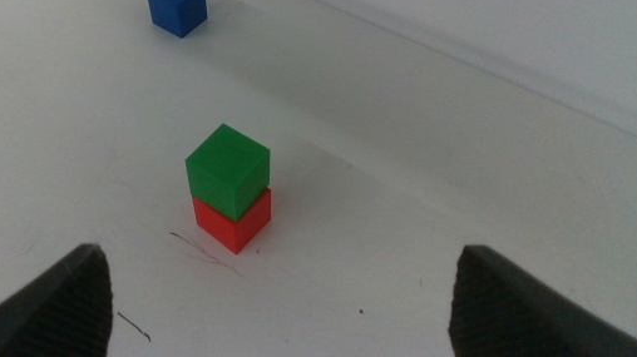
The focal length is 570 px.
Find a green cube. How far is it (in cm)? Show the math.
Pixel: (227, 162)
Opposite edges: (200, 145), (257, 196)
Size in the image = √((257 - 200)² + (196 - 145)²) = 76 px
True size ≈ 6.5 cm
Distance from the camera = focal length · true size / size in the image = 570 · 6.5 / 76 = 48.8 cm
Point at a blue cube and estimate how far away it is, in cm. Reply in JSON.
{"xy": [177, 4], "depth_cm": 65.9}
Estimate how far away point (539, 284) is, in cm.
9.8
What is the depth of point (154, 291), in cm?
48.8
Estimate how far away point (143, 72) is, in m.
0.662
